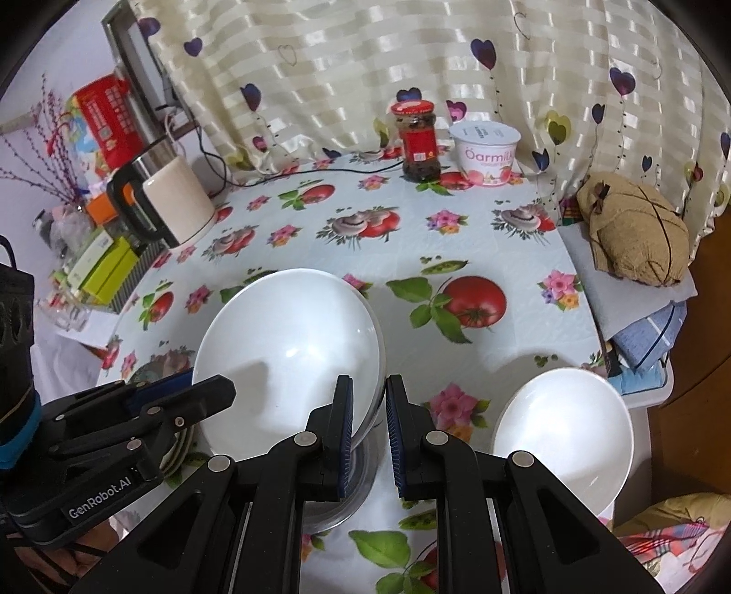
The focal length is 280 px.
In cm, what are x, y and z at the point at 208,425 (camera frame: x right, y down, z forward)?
(-8.6, 6.3, 12.9)

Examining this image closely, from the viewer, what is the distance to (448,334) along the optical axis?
25.8 cm

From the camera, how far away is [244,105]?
450 mm

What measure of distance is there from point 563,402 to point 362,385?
14.5 centimetres

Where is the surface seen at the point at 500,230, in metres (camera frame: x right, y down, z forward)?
(0.175, -0.103, 0.324)

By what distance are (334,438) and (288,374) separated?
100 mm

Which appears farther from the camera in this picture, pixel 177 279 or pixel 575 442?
pixel 177 279

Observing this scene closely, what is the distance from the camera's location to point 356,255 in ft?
1.15

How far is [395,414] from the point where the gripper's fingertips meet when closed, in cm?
3.6

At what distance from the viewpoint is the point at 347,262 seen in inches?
13.71

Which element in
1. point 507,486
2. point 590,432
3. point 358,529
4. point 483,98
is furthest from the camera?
point 483,98

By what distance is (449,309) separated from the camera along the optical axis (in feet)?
0.90

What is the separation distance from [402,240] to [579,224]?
1.501 ft

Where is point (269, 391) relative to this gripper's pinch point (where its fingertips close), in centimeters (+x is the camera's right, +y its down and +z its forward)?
(-6.2, 1.5, 3.8)

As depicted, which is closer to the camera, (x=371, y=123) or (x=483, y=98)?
(x=483, y=98)

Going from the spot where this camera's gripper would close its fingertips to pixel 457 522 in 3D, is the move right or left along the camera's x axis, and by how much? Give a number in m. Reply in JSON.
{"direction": "right", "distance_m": 0.019}

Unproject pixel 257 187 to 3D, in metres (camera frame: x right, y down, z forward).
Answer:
(-0.249, -0.288, 0.578)

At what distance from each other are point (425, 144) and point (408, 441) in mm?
420

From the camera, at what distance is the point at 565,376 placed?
0.496ft

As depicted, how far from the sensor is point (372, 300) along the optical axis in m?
0.30

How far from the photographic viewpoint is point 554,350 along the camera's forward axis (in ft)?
0.72

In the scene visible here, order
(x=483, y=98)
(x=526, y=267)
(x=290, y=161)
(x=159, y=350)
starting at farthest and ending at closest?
(x=290, y=161)
(x=483, y=98)
(x=159, y=350)
(x=526, y=267)

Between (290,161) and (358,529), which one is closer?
(358,529)

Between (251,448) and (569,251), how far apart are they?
2.068 ft

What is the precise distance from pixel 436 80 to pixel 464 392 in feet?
1.65

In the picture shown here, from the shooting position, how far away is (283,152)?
534 mm

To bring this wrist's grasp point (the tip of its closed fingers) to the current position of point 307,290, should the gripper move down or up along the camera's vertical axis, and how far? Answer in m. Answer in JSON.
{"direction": "up", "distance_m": 0.048}
